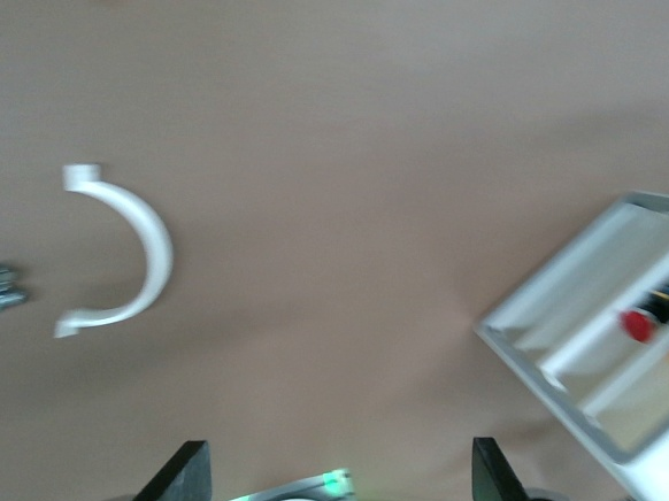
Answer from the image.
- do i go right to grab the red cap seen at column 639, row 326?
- Yes
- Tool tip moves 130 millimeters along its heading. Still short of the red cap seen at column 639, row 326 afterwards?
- Yes
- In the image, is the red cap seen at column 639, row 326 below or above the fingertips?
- Above
